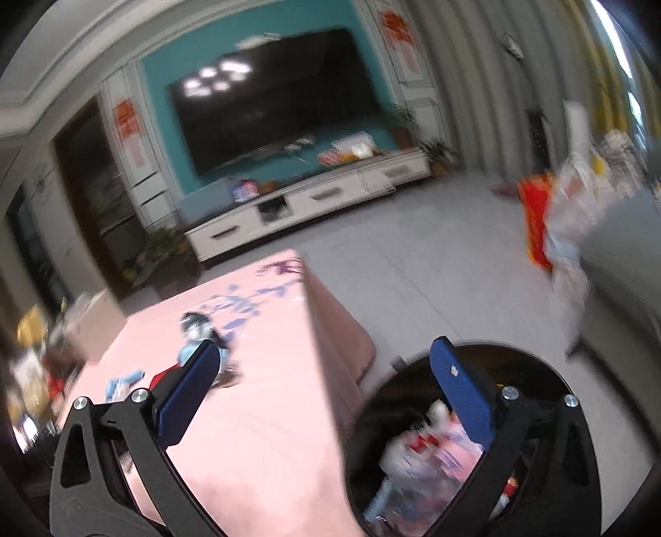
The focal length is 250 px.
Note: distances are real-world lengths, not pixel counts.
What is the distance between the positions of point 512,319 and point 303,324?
0.72 metres

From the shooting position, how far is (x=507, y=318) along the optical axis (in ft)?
2.22

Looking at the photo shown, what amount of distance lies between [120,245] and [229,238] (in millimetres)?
2029

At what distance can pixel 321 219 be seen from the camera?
6.746 feet

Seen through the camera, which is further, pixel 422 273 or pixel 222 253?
pixel 222 253

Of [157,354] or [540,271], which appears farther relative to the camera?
[540,271]

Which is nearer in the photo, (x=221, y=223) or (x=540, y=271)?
(x=540, y=271)

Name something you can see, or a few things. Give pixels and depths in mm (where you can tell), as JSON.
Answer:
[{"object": "grey sofa", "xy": [620, 256]}, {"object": "bin", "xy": [550, 374]}, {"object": "red bag", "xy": [537, 218], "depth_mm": 721}, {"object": "table", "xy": [269, 413], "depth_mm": 239}]

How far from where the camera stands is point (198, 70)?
142.3 cm

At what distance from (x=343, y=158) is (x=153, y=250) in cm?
183.6

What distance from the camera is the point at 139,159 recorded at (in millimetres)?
1669

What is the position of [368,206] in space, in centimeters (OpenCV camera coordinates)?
(33.0, -49.6, 200.5)

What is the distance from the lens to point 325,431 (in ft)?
0.68

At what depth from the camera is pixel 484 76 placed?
1305mm

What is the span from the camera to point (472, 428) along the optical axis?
0.06 metres

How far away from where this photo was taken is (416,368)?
0.24 meters

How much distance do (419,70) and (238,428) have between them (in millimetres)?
2758

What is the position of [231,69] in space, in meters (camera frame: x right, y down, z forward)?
(-0.781, -1.621, 1.495)
